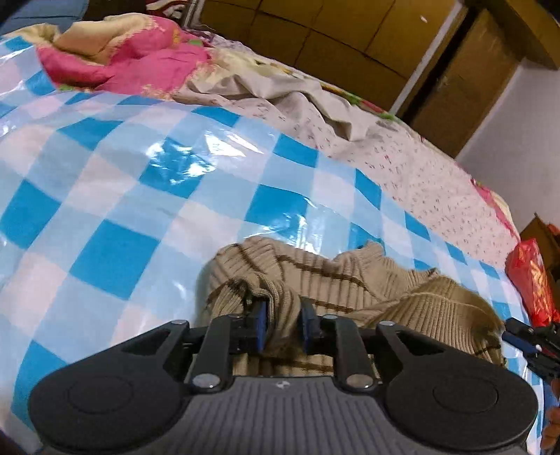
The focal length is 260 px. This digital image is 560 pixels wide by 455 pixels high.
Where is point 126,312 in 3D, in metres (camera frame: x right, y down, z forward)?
(-0.101, 0.044, 0.143)

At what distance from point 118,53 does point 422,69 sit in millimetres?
2579

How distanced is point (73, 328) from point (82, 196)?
0.12 metres

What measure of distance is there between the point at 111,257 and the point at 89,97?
0.27 m

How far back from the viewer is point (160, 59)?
0.37m

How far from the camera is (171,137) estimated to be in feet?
0.78

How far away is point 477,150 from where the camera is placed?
85.87 inches

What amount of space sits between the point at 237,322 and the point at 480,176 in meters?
2.98

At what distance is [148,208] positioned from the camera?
0.659 ft

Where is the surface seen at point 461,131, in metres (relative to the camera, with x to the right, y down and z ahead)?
(1.902, -1.206, 2.121)

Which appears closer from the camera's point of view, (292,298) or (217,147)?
(292,298)

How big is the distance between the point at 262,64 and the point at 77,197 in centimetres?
76.5

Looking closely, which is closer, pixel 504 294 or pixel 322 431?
pixel 322 431

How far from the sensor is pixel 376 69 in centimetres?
153.9

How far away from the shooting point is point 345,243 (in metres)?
0.27

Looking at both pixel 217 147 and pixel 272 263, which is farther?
pixel 217 147

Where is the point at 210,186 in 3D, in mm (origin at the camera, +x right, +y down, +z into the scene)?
(-71, -57, 244)

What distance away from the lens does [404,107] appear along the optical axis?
7.157ft

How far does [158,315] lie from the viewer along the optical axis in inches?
5.97

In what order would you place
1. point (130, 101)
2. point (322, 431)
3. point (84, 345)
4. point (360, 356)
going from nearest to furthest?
point (322, 431), point (360, 356), point (84, 345), point (130, 101)

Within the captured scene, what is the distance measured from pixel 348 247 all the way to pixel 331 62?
185.8cm

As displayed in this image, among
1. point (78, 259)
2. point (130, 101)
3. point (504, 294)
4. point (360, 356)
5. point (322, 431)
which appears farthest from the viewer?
point (504, 294)

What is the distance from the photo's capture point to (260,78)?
0.49m
